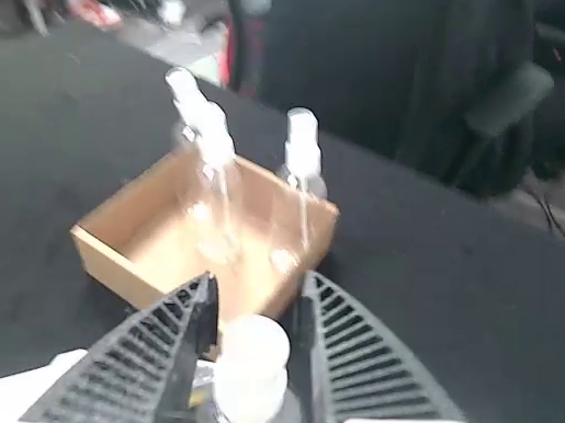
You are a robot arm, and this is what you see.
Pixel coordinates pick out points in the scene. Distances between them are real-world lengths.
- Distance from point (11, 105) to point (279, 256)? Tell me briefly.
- Estimated: 353 millimetres.
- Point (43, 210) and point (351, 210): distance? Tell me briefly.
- Roughly 280 millimetres in a straight line.
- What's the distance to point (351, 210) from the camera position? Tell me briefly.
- It's about 464 millimetres away.
